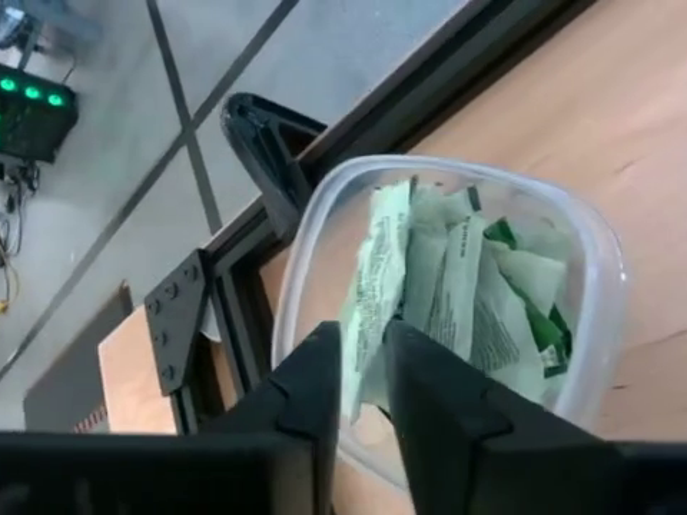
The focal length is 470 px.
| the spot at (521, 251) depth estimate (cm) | 11.2 |
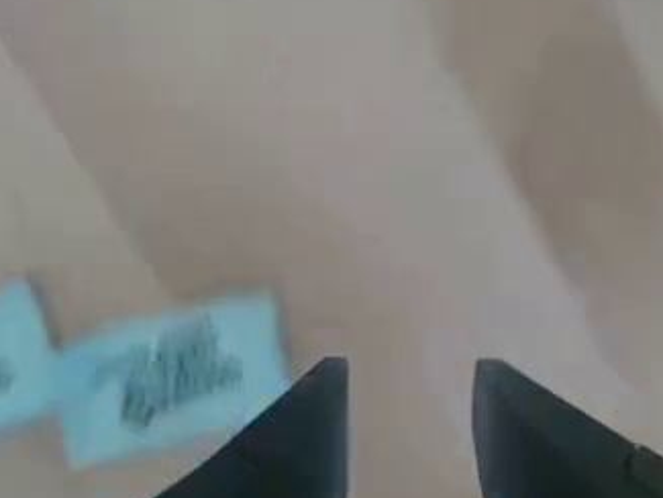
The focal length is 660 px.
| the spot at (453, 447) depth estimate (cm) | 18.4 |
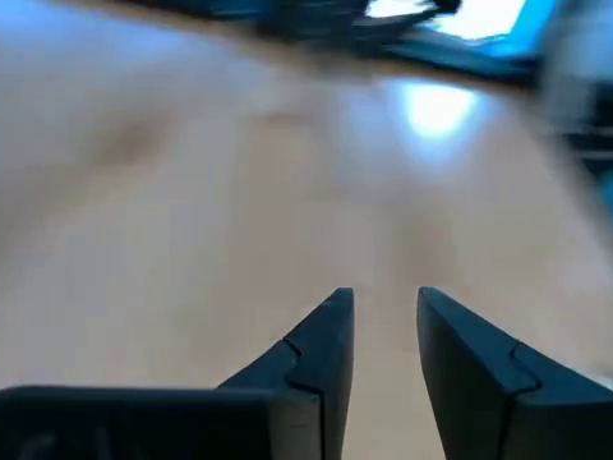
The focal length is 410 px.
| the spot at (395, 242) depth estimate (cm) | 31.4 |
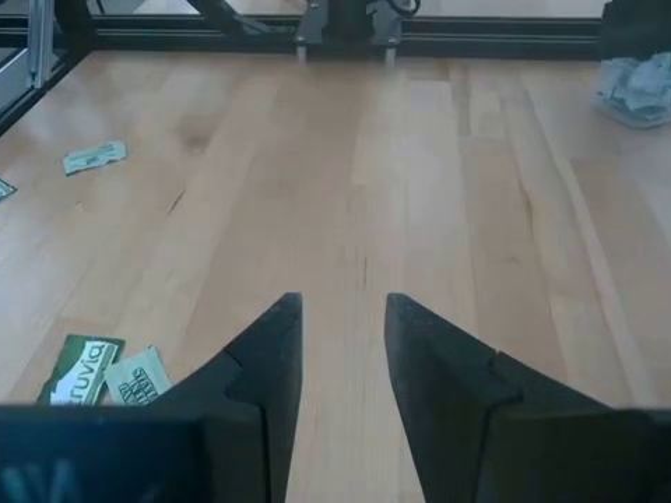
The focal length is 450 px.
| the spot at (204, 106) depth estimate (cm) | 49.1 |
